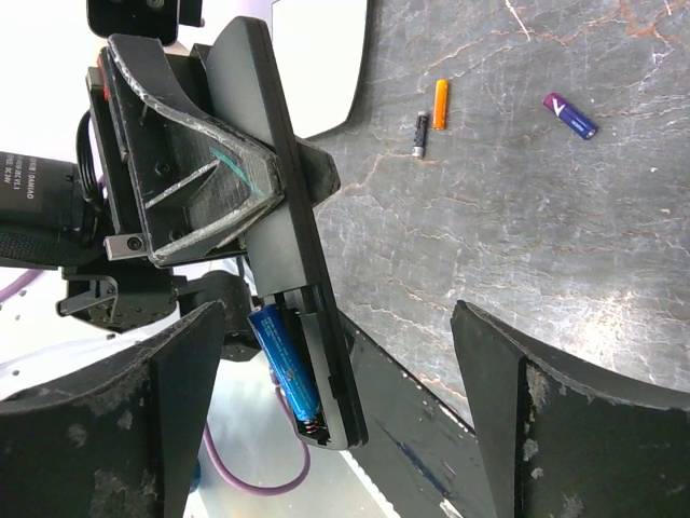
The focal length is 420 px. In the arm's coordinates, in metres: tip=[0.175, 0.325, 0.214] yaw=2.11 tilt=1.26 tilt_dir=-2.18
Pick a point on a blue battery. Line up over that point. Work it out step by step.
Blue battery: pixel (266, 324)
Where the gripper would land: (336, 311)
Error right in the image ~ -0.015 m
Error up in the image ~ -0.004 m
Image right, in the arm's axes = (cos(yaw), sin(yaw)) = (cos(2.11), sin(2.11)) = (-0.513, 0.858)
Image up, in the arm's axes = (-sin(yaw), cos(yaw)) = (-0.858, -0.513)
Move = error right * image right + error up * image up = -0.015 * (-0.513, 0.858) + (-0.004) * (-0.858, -0.513) = (0.011, -0.011) m
New position = tip + move = (0.175, 0.325) + (0.011, -0.011) = (0.186, 0.314) m
Length of the move = sqrt(0.011**2 + (-0.011)**2) = 0.016 m
Already lined up (within 0.02 m)? 0.016 < 0.02, so yes
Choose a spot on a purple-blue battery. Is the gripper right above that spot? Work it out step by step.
Purple-blue battery: pixel (580, 124)
Where the gripper would land: (336, 311)
Error right in the image ~ 0.017 m
Error up in the image ~ 0.126 m
Image right, in the arm's axes = (cos(yaw), sin(yaw)) = (cos(2.11), sin(2.11)) = (-0.513, 0.858)
Image up, in the arm's axes = (-sin(yaw), cos(yaw)) = (-0.858, -0.513)
Move = error right * image right + error up * image up = 0.017 * (-0.513, 0.858) + 0.126 * (-0.858, -0.513) = (-0.117, -0.050) m
New position = tip + move = (0.175, 0.325) + (-0.117, -0.050) = (0.058, 0.275) m
Length of the move = sqrt((-0.117)**2 + (-0.050)**2) = 0.127 m
Lined up (within 0.02 m)? 0.127 >= 0.02, so no
